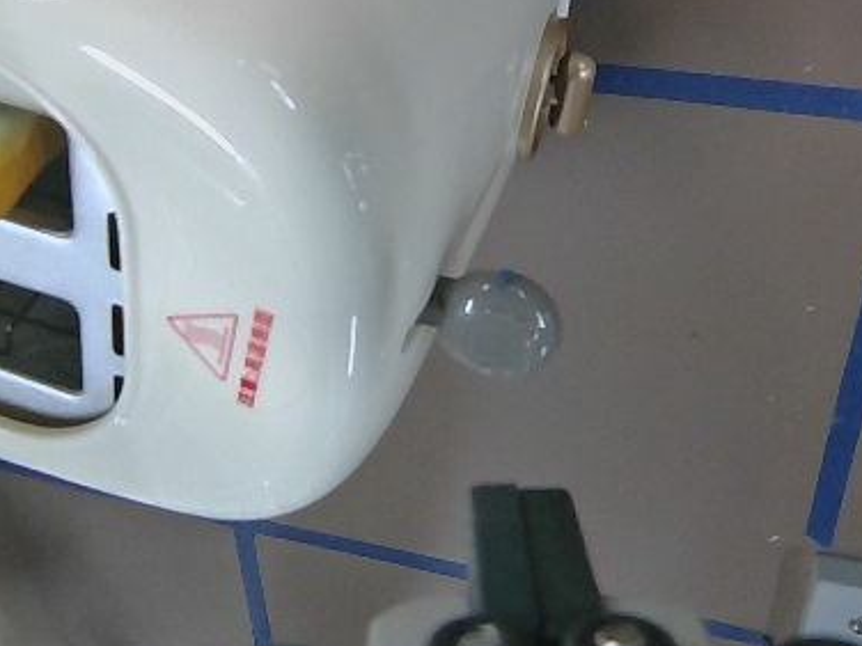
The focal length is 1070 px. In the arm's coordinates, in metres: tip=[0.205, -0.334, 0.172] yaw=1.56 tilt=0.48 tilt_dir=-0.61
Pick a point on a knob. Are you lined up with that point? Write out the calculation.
Knob: at (500, 317)
Where the gripper would land: (655, 71)
Error right in the image ≈ -0.014 m
Error up in the image ≈ 0.008 m, after correcting for the viewing angle (in raw pixels, the point is below the landing spot)
Image right, in the arm's axes = (cos(yaw), sin(yaw)) = (cos(1.56), sin(1.56)) = (0.011, 1.000)
Image up, in the arm's axes = (-sin(yaw), cos(yaw)) = (-1.000, 0.011)
Move = error right * image right + error up * image up = -0.014 * (0.011, 1.000) + 0.008 * (-1.000, 0.011) = (-0.008, -0.014) m
New position = tip + move = (0.205, -0.334) + (-0.008, -0.014) = (0.197, -0.348) m
Length of the move = sqrt((-0.008)^2 + (-0.014)^2) = 0.016 m
Lined up (within 0.02 m)? 0.016 < 0.02, so yes
